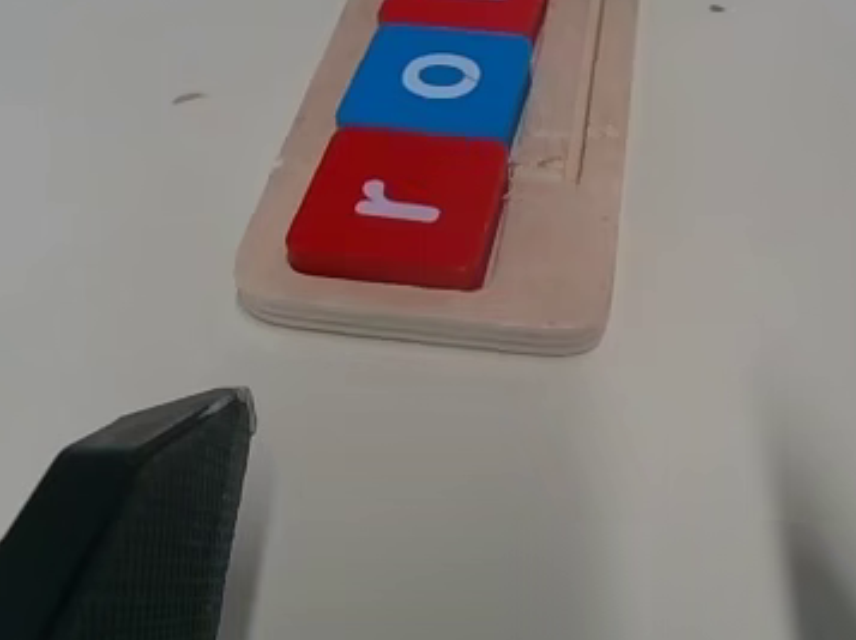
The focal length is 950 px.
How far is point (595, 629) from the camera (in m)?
0.122
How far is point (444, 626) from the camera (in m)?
0.122
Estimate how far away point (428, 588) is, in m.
0.125
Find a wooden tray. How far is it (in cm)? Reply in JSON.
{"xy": [543, 298], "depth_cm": 14.9}
